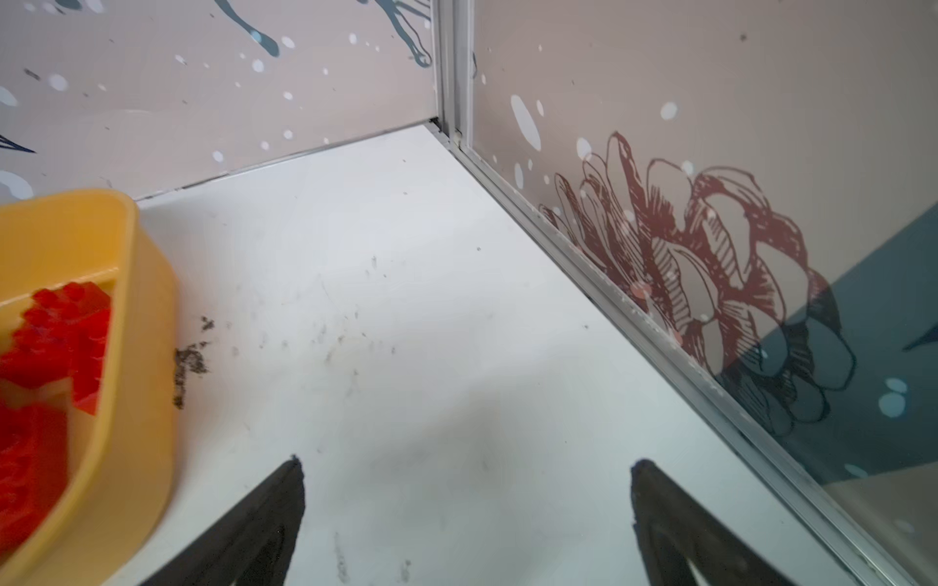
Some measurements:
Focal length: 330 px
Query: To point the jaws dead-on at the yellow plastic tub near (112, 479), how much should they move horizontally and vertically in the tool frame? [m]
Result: Move 0.148 metres to the left and 0.041 metres down.
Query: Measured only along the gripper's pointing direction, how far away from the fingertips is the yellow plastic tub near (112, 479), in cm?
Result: Approx. 2.9 centimetres.
